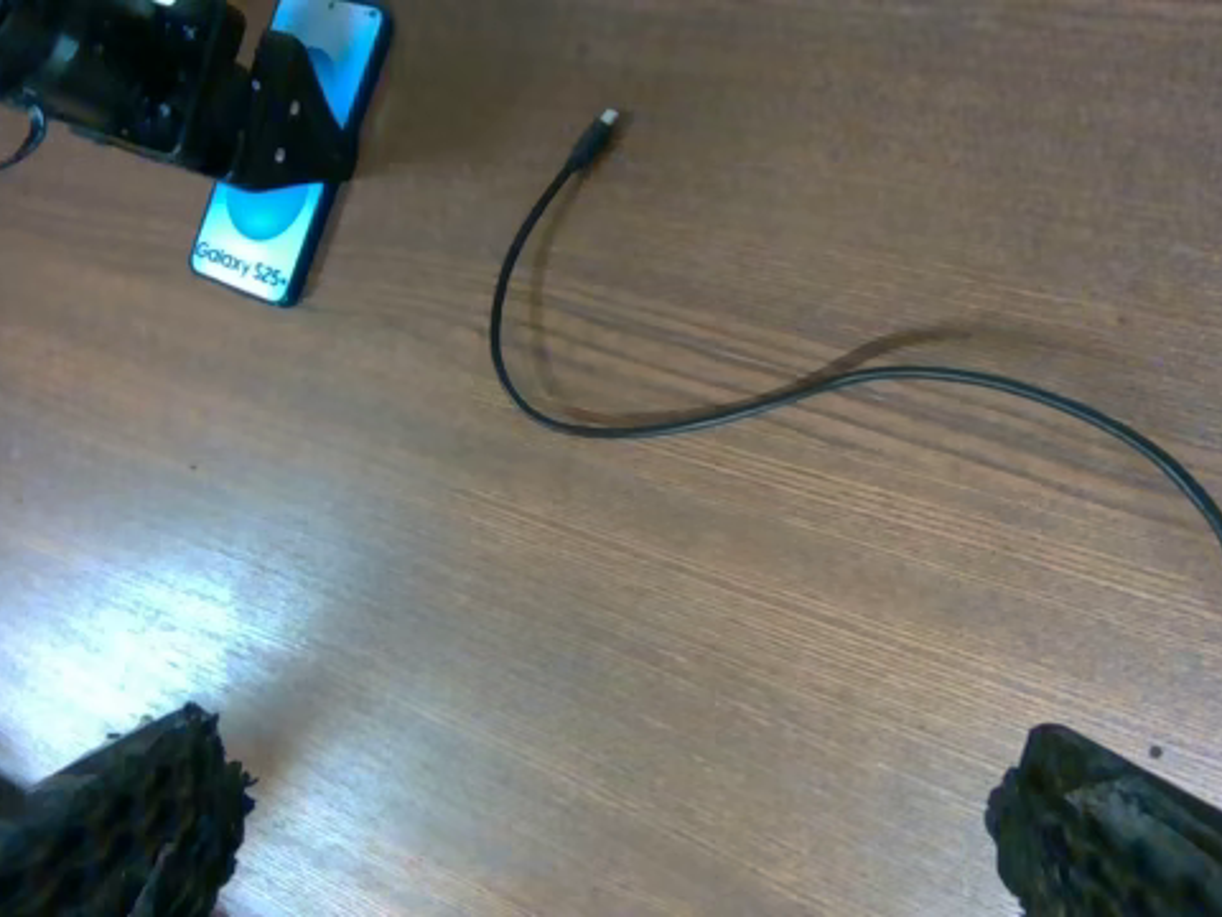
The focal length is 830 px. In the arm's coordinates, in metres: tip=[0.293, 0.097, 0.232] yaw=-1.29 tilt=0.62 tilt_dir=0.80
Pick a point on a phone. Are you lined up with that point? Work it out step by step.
Phone: at (263, 225)
Going straight down, the gripper lands at: (836, 605)
Gap right in the picture ~ -0.282 m
Gap up in the picture ~ 0.185 m
Picture right, in the arm's axes = (cos(yaw), sin(yaw)) = (cos(-1.29), sin(-1.29)) = (0.277, -0.961)
Picture up, in the arm's axes = (-sin(yaw), cos(yaw)) = (0.961, 0.277)
Move = gap right * picture right + gap up * picture up = -0.282 * (0.277, -0.961) + 0.185 * (0.961, 0.277) = (0.100, 0.322) m
Target = tip + move = (0.293, 0.097) + (0.100, 0.322) = (0.393, 0.419) m
Length of the move = sqrt(0.100**2 + 0.322**2) = 0.337 m
Lined up (within 0.02 m)? 0.337 >= 0.02, so no
